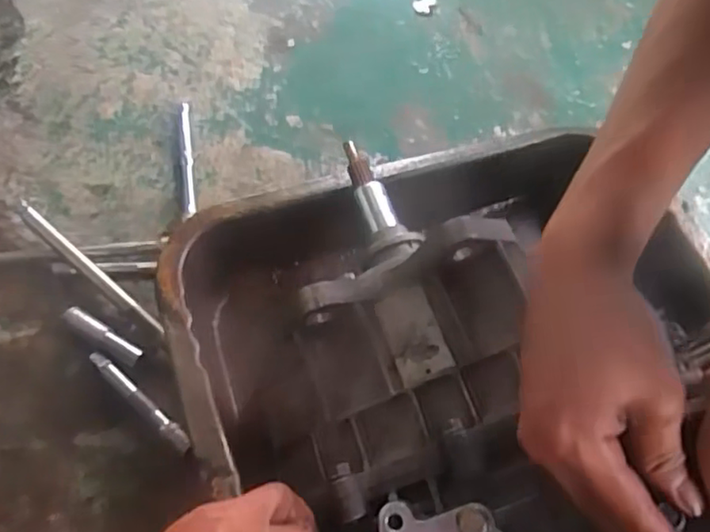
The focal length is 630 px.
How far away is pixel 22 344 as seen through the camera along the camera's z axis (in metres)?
0.562

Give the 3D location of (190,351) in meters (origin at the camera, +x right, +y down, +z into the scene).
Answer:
(-0.119, 0.062, 0.457)

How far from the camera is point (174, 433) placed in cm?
51.4

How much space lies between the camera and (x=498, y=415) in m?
0.355

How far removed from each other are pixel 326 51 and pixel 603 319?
1.895 ft

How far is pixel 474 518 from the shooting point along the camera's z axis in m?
0.330

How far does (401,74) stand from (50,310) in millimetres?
460

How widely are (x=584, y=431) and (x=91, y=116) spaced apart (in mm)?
620

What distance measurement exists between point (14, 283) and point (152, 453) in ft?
0.690

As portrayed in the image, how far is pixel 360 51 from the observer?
76.0 centimetres

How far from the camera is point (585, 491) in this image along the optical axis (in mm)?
267

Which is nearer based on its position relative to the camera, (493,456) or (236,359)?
(493,456)

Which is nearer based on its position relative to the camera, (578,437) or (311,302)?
(578,437)

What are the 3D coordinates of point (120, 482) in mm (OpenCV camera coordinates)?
(-192, 178, 516)

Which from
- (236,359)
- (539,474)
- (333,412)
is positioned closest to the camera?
(539,474)

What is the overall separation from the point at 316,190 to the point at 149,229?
0.640 feet

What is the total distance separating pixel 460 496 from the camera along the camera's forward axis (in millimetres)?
343

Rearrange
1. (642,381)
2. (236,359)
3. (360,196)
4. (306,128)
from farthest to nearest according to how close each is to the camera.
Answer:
(306,128), (236,359), (360,196), (642,381)

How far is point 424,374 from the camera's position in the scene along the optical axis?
1.259ft

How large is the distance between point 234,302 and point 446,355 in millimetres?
252

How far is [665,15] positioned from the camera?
29.9 cm

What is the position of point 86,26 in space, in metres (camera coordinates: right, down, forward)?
(-0.327, -0.293, 0.769)

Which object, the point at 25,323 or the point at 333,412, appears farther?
the point at 25,323
